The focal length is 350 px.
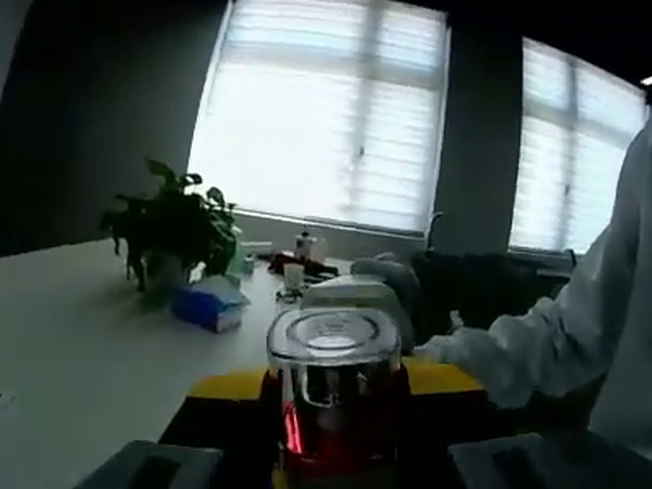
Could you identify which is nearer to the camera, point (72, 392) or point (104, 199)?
point (72, 392)

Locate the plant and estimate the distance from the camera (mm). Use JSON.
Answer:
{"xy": [171, 223], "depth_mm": 836}

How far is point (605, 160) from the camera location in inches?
89.27

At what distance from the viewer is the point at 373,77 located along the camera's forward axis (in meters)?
2.27

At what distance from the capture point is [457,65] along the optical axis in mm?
2172

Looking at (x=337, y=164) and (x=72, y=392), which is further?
(x=337, y=164)

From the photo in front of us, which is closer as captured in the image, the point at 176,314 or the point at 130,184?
the point at 176,314

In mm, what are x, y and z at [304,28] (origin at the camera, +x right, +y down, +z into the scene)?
(-172, -1617, 2228)

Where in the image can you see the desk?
(21, 369)

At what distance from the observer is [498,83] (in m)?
2.18

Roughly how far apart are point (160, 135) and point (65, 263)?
1.65 meters

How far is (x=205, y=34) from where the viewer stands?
215.1 centimetres

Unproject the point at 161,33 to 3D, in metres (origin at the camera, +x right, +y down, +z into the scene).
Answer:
(-1.332, -1.628, 2.127)

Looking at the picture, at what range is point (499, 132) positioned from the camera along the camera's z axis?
7.307ft

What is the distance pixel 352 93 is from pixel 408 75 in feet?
1.49

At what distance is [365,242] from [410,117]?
37.66 inches

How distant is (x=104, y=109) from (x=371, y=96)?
2.13 metres

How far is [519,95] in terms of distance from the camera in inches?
86.07

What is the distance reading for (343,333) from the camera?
98mm
